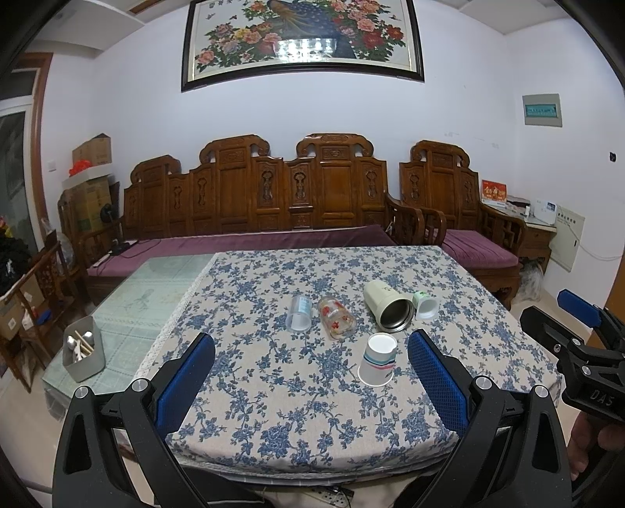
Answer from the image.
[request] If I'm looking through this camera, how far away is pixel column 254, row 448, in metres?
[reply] It's about 0.285 m away.
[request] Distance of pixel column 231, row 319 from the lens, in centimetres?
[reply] Maybe 58.7 cm.
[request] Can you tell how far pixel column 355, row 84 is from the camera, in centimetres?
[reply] It's 130.9 cm away.
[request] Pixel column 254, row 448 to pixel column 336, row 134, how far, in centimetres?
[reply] About 167.4 cm apart.
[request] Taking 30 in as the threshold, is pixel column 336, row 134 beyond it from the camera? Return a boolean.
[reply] true
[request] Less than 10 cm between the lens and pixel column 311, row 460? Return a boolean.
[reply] false
